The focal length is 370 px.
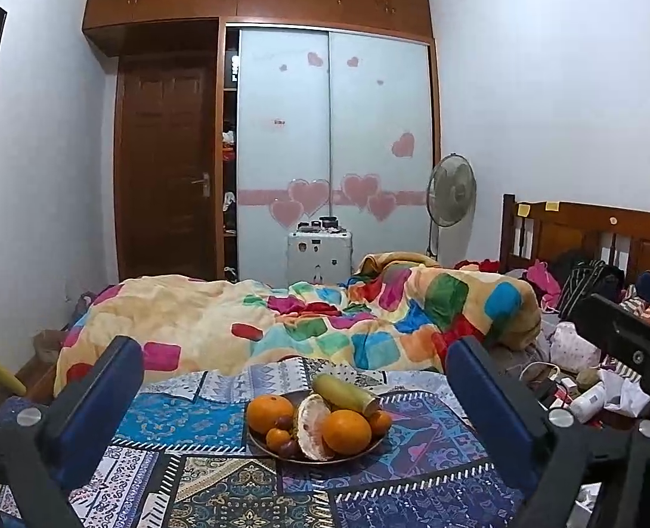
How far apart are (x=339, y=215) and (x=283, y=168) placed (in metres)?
0.48

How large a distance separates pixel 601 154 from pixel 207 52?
2.81 meters

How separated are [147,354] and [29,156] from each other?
1.48 m

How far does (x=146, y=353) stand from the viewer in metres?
0.76

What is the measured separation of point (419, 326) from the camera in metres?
0.96

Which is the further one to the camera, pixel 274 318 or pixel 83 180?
pixel 83 180

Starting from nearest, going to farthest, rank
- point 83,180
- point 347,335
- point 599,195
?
1. point 347,335
2. point 599,195
3. point 83,180

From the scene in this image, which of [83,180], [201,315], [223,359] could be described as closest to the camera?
[223,359]

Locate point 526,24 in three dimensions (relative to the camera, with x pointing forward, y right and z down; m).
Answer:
(1.399, 1.094, -1.214)

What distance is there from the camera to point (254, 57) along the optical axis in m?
2.12

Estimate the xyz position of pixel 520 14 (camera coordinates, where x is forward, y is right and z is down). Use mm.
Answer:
(1415, 1087, -1291)

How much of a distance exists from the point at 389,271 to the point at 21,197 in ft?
5.79

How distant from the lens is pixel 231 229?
2.35 metres

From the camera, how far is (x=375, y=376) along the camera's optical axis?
0.79m

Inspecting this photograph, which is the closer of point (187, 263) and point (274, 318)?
point (274, 318)

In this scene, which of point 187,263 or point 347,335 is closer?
point 347,335

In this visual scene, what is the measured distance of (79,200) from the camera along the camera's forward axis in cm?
211.7

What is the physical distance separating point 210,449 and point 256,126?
2140mm

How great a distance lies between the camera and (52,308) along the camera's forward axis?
169.4 cm

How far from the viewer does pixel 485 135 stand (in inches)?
77.34

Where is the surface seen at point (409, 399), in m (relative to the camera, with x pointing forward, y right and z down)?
(0.575, 0.143, 0.228)

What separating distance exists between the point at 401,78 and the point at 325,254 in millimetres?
1402

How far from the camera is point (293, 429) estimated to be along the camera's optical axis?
44.0cm
